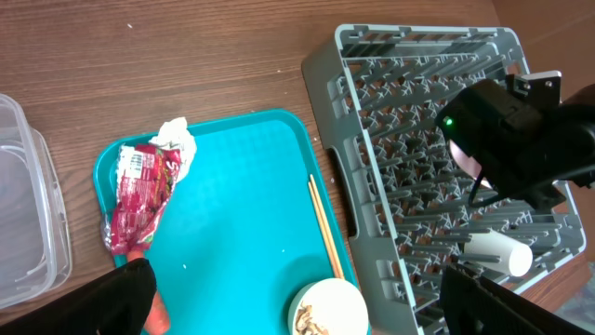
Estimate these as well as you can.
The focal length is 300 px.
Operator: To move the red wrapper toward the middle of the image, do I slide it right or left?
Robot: right
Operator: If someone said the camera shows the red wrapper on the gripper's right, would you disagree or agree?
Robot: disagree
